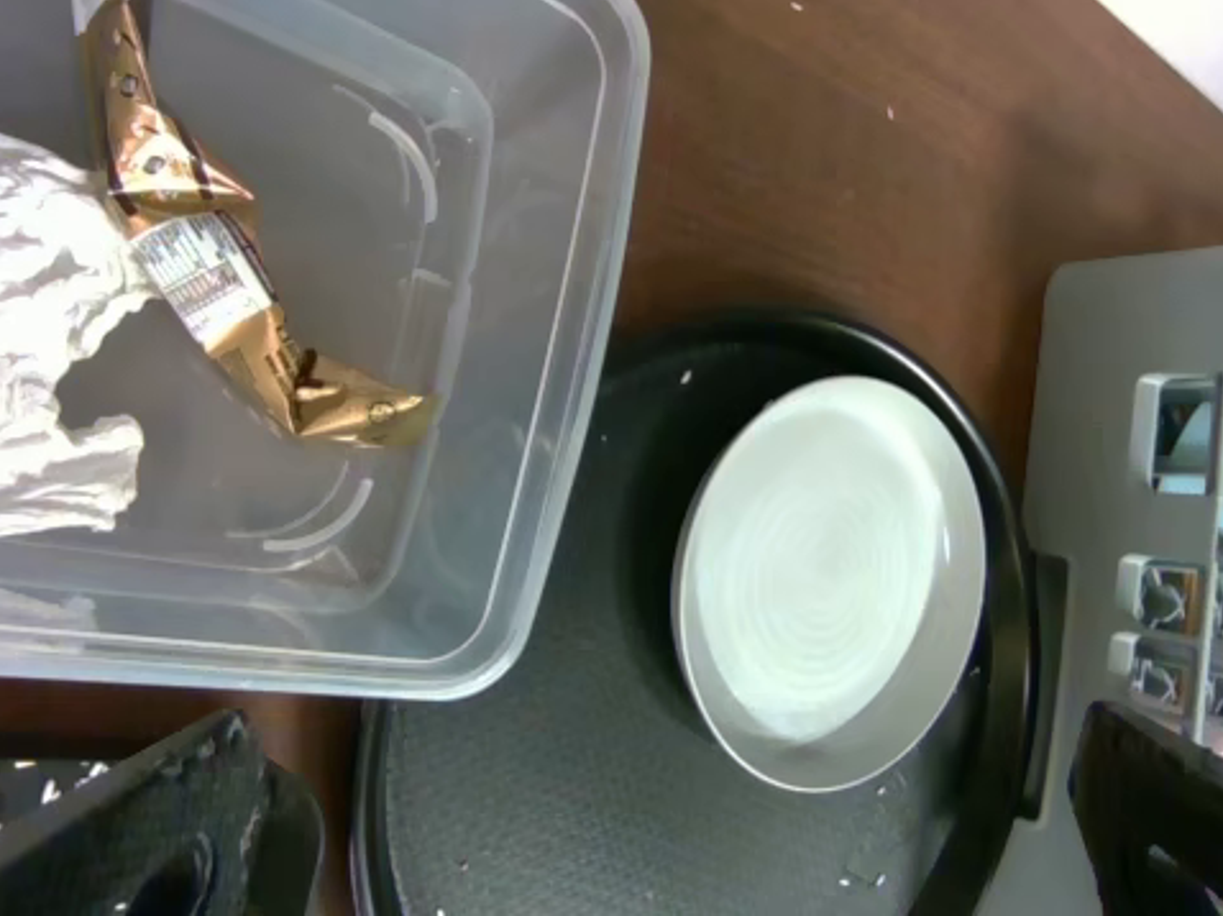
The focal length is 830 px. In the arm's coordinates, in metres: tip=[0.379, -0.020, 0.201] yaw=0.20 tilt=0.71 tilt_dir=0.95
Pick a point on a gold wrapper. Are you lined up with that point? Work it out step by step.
Gold wrapper: pixel (180, 200)
Spot straight below the gripper: (330, 561)
Offset right in the picture: about -0.046 m
Offset up in the picture: about 0.101 m
Picture right, in the arm's axes = (cos(yaw), sin(yaw)) = (cos(0.20), sin(0.20)) = (0.980, 0.199)
Picture up, in the arm's axes = (-sin(yaw), cos(yaw)) = (-0.199, 0.980)
Move = offset right * picture right + offset up * picture up = -0.046 * (0.980, 0.199) + 0.101 * (-0.199, 0.980) = (-0.065, 0.090) m
Target = tip + move = (0.379, -0.020) + (-0.065, 0.090) = (0.314, 0.070) m
Distance to move = sqrt((-0.065)^2 + 0.090^2) = 0.111 m
Lined up (within 0.02 m)? 0.111 >= 0.02, so no
